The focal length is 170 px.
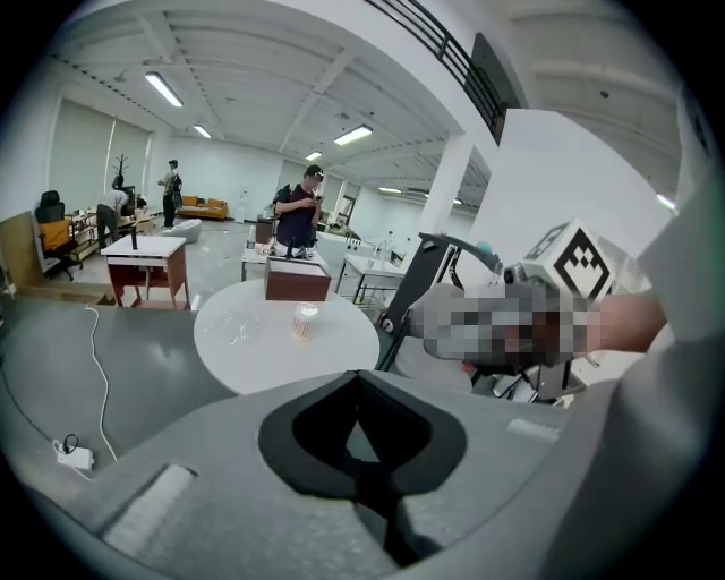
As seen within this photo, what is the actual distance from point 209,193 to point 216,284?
4.697 m

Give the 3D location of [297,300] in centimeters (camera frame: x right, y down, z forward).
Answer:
(-20.3, 4.6, 55.0)

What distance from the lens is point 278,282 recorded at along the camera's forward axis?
48.7 centimetres

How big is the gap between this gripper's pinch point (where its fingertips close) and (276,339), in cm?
34.0

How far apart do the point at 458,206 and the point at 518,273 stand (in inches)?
230.48

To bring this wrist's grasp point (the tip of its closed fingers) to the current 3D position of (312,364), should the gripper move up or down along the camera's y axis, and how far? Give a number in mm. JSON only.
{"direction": "down", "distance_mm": 115}

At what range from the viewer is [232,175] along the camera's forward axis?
415.5 centimetres

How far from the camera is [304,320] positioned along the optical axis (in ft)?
1.244

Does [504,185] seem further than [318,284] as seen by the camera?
Yes

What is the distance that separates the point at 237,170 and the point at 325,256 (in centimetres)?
427.5

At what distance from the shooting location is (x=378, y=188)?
5.216 meters

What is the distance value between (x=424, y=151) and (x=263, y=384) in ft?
12.088

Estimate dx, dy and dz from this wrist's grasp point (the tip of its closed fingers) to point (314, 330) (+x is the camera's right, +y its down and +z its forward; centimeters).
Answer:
(-12.8, 6.4, 34.0)

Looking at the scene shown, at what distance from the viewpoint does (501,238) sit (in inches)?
76.47

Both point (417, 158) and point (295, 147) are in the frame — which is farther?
point (295, 147)

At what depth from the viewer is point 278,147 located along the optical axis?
162.80 inches

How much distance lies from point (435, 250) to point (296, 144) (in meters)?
5.130

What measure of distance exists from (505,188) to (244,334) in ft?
10.519

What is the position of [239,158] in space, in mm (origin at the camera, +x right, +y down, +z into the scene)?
(-3757, -4094, 3986)

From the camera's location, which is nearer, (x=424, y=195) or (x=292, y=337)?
(x=292, y=337)

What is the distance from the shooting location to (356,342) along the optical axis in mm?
459

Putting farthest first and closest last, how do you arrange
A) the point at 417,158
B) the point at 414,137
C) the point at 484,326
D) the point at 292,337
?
the point at 417,158
the point at 414,137
the point at 292,337
the point at 484,326

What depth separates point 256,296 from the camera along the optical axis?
1.620 ft

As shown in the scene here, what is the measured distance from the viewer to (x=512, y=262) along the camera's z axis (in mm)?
1819

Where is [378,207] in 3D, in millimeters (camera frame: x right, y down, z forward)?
(683, -2655, 5395)

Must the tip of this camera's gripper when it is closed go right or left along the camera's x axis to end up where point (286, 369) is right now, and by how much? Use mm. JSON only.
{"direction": "left", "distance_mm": 154}

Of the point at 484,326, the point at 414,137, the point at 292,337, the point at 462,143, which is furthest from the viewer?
the point at 414,137
